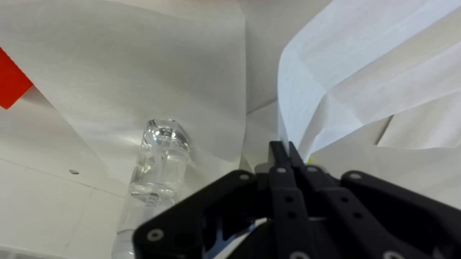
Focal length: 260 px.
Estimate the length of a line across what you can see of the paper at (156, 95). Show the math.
Physical size ≈ 18.5 cm
Opposite edges: (42, 93), (244, 97)
Size in the image = sqrt((244 - 42)^2 + (97 - 93)^2) = 202 px
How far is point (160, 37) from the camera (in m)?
0.187
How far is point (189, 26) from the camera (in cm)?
16.9
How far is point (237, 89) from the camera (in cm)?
21.5
